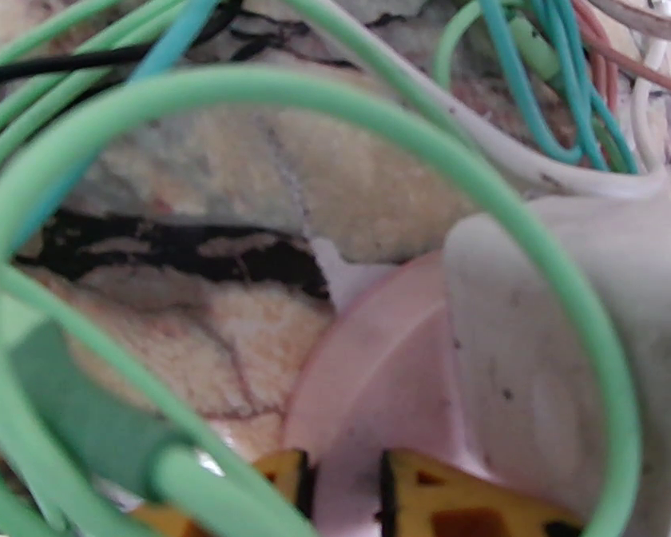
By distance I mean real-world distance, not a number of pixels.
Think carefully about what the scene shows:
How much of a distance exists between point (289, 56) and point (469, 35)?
52 millimetres

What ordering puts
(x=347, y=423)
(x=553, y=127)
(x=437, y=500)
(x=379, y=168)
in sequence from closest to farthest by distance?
(x=437, y=500), (x=347, y=423), (x=379, y=168), (x=553, y=127)

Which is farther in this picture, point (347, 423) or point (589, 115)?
point (589, 115)

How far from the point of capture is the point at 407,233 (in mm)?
125

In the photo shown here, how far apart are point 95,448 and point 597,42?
166 mm

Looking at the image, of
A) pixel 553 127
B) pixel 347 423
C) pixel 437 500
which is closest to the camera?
pixel 437 500

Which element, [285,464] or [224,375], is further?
[224,375]

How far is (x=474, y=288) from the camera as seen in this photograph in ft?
0.258

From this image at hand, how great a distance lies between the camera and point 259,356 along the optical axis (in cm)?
11.3

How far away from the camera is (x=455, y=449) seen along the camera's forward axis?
0.339ft

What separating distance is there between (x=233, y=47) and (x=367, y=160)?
0.127 ft

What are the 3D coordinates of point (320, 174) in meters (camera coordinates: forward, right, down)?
(0.113, -0.003, -0.020)

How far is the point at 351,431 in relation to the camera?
0.312 ft

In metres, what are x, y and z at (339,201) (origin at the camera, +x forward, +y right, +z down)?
(0.116, 0.001, -0.014)

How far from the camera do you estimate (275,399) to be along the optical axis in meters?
0.116

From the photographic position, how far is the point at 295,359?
0.117 meters

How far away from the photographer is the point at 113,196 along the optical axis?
9.3cm

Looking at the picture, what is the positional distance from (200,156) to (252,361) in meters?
0.044

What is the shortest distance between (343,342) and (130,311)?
4.3 cm

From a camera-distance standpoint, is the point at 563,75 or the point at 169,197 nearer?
the point at 169,197

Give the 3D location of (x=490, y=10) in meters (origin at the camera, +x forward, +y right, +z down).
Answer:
(0.113, 0.037, -0.061)

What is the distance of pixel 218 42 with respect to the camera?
9.7 centimetres

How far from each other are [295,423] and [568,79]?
0.114 metres
